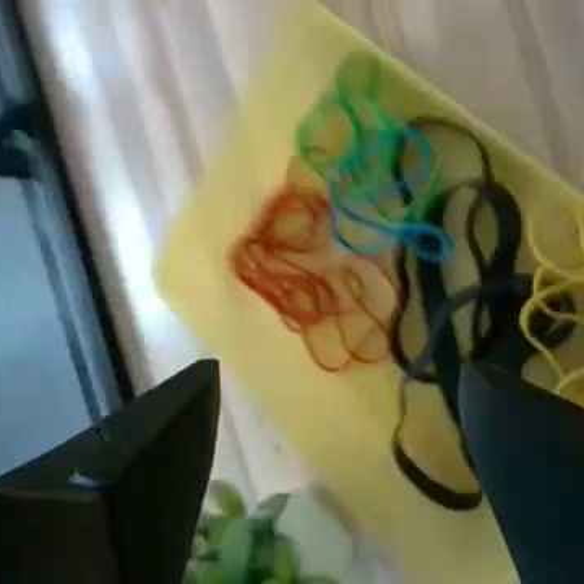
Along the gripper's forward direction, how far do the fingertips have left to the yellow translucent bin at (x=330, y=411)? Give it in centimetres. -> 20.3 centimetres.
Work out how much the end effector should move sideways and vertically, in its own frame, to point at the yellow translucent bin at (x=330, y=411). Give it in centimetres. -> Right by 0.6 centimetres, down by 13.3 centimetres.
